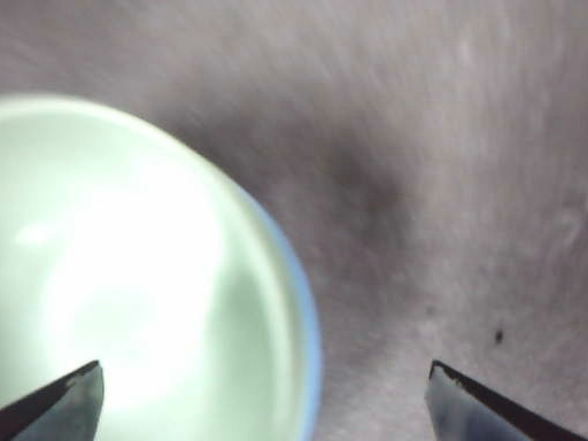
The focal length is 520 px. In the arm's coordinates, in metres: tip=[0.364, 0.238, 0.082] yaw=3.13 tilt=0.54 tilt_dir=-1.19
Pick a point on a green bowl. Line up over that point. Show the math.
Green bowl: at (99, 277)
Where the gripper would land: (292, 366)
Error right in the picture ≈ -0.080 m
Error up in the picture ≈ 0.032 m
Picture right, in the arm's axes = (cos(yaw), sin(yaw)) = (cos(3.13), sin(3.13)) = (-1.000, 0.012)
Picture up, in the arm's axes = (-sin(yaw), cos(yaw)) = (-0.012, -1.000)
Move = error right × picture right + error up × picture up = -0.080 × (-1.000, 0.012) + 0.032 × (-0.012, -1.000) = (0.080, -0.033) m
Target = tip + move = (0.364, 0.238) + (0.080, -0.033) = (0.444, 0.205) m
Distance to move = √(0.080² + (-0.033)²) = 0.087 m
Lined up before moving (within 0.02 m)? 0.087 ≥ 0.02, so no
